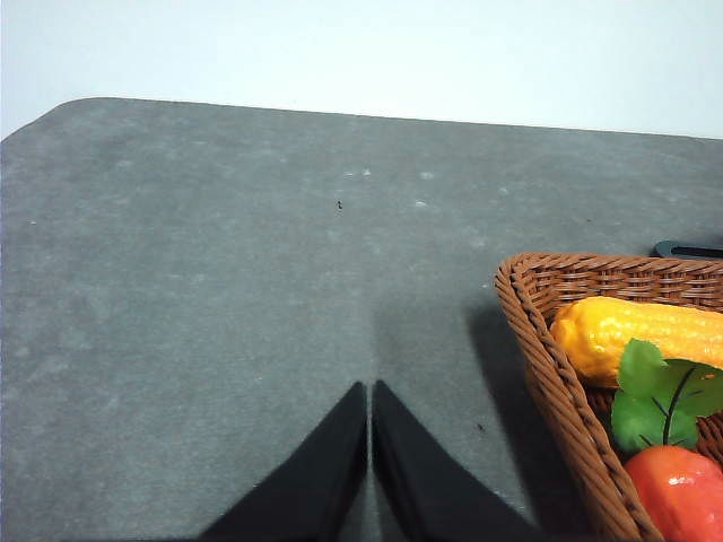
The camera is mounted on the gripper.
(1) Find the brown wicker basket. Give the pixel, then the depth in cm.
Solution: [554, 351], 23 cm
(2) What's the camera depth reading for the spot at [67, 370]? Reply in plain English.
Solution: The distance between the lens and the spot at [67, 370] is 28 cm.
